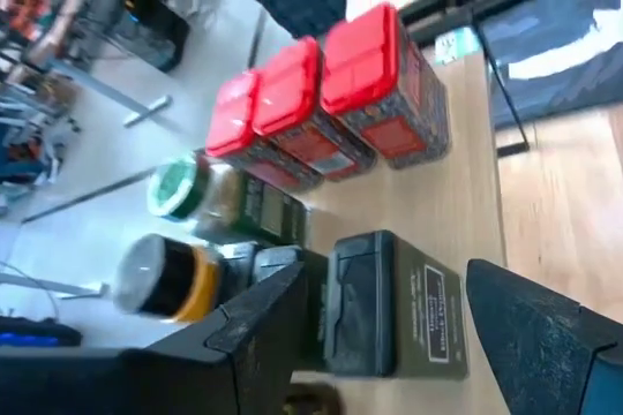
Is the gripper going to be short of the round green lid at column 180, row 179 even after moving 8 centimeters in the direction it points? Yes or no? Yes.
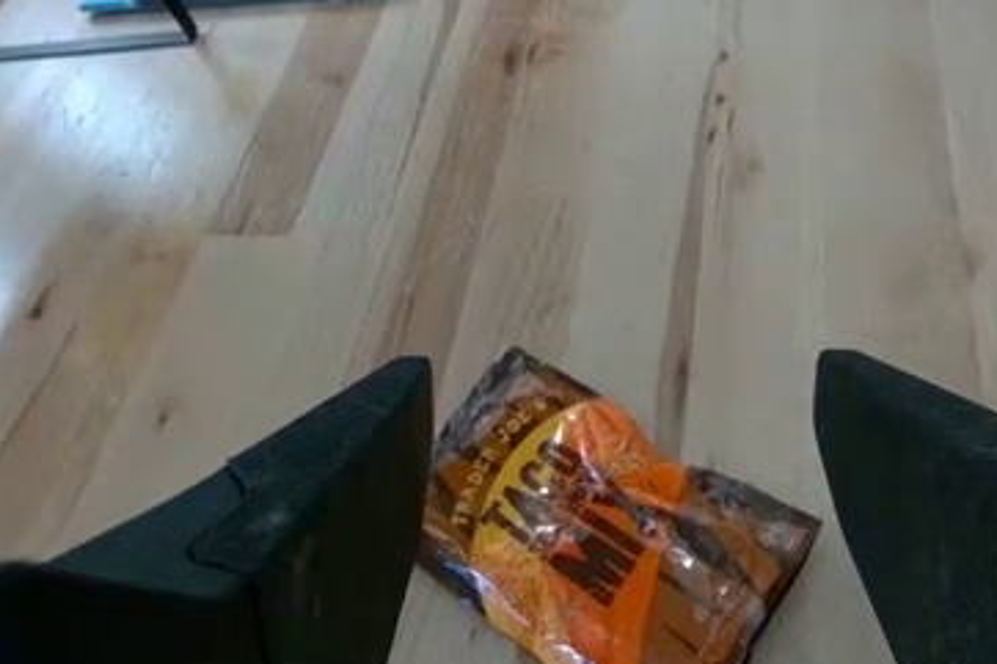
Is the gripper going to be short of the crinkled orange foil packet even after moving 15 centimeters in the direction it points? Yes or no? No.
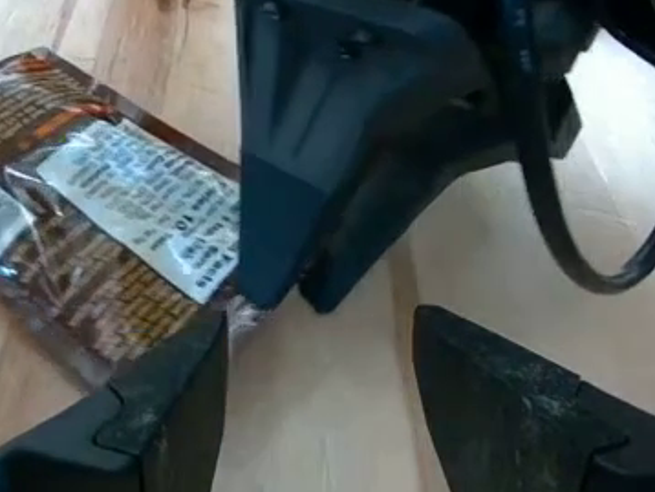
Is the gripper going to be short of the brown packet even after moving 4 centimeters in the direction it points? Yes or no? Yes.
